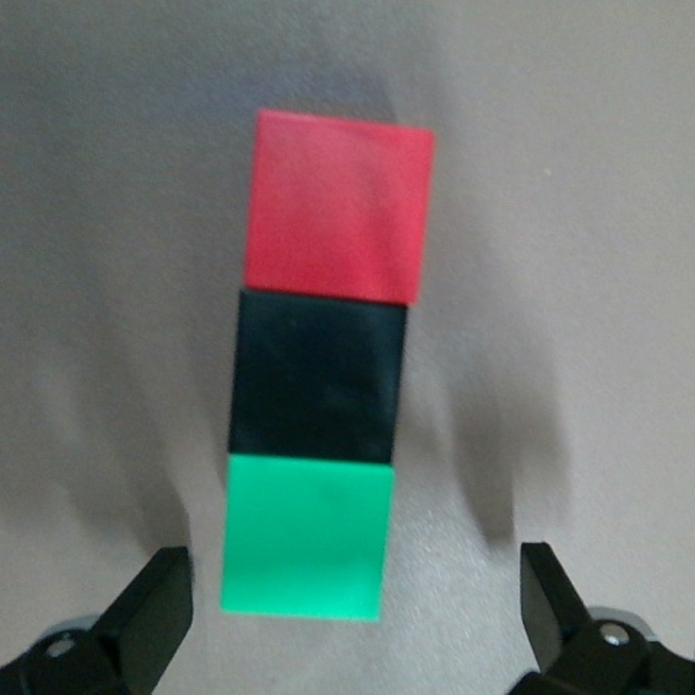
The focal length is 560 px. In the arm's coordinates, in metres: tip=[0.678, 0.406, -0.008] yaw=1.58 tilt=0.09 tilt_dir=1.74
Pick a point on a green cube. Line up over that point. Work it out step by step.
Green cube: at (307, 539)
Spot straight below the gripper: (356, 553)
Gap right in the image ≈ -0.012 m
Gap up in the image ≈ 0.023 m
Image right, in the arm's axes = (cos(yaw), sin(yaw)) = (cos(1.58), sin(1.58)) = (-0.009, 1.000)
Image up, in the arm's axes = (-sin(yaw), cos(yaw)) = (-1.000, -0.009)
Move = gap right × image right + gap up × image up = -0.012 × (-0.009, 1.000) + 0.023 × (-1.000, -0.009) = (-0.023, -0.012) m
Goal = tip + move = (0.678, 0.406) + (-0.023, -0.012) = (0.655, 0.394) m
Distance to move = √((-0.023)² + (-0.012)²) = 0.026 m
Lined up before the move (within 0.02 m)? 0.026 ≥ 0.02, so no
